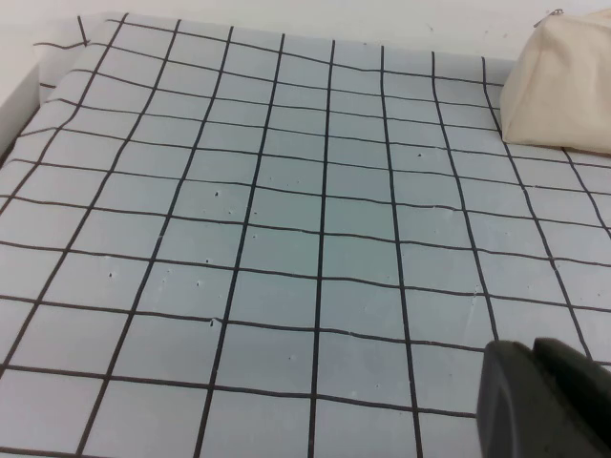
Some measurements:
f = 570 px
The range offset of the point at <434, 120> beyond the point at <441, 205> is 91 mm.
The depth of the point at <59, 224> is 375 mm.
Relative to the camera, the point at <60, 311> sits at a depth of 323 mm.
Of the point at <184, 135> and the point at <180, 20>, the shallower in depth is the point at <184, 135>.
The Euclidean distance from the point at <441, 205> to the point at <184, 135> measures 210 mm.
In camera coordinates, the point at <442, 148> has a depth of 483 mm.
